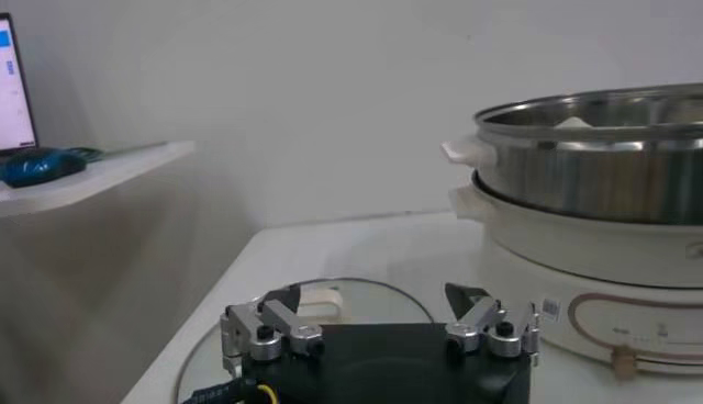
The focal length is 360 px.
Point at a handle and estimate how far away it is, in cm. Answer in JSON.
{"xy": [469, 152], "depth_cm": 35.8}
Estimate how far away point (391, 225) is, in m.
0.703
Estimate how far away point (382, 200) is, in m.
0.740
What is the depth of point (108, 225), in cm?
78.8
